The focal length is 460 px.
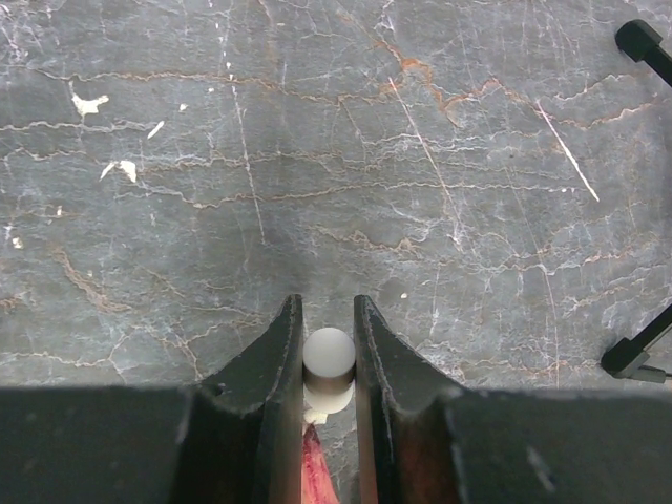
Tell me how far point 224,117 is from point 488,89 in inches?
5.22

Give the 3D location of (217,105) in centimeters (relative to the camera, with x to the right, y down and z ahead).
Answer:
(-4.5, -5.6, 17.2)

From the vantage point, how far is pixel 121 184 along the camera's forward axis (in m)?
0.16

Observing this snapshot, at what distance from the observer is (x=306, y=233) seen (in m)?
0.18

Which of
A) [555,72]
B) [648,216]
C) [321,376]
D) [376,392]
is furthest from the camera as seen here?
[648,216]

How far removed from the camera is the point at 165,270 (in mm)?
164

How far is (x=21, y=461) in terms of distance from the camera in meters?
0.03

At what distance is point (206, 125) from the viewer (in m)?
0.17

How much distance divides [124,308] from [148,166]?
0.05 metres

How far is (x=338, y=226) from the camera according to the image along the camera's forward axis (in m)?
0.19

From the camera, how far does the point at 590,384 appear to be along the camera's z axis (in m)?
0.25

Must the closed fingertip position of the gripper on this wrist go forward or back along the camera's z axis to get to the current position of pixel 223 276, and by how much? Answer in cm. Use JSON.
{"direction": "forward", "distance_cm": 2.2}

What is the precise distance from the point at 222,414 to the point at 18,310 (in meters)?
0.14

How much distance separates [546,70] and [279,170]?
0.16 m

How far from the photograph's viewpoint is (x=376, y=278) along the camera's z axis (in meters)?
0.20

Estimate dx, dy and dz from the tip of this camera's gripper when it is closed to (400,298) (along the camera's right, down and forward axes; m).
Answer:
(0.030, 0.004, 0.053)

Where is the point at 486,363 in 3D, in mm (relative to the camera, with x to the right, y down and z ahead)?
(74, 55, 221)

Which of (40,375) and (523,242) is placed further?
(523,242)

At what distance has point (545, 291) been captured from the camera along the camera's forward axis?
23.8 cm

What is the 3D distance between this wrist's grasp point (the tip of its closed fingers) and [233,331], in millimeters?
46

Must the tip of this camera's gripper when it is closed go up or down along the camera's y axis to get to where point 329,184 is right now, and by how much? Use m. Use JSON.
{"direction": "up", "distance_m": 0.045}

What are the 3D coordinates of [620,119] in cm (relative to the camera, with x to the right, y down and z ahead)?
(16.7, -7.8, 26.4)

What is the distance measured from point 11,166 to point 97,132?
2.8cm

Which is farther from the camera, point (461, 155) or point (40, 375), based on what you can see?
point (461, 155)

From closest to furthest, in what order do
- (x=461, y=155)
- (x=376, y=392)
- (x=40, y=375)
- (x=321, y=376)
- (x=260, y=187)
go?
(x=376, y=392), (x=321, y=376), (x=40, y=375), (x=260, y=187), (x=461, y=155)

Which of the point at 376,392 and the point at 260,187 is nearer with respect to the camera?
the point at 376,392

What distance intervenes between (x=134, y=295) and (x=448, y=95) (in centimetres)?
16.3
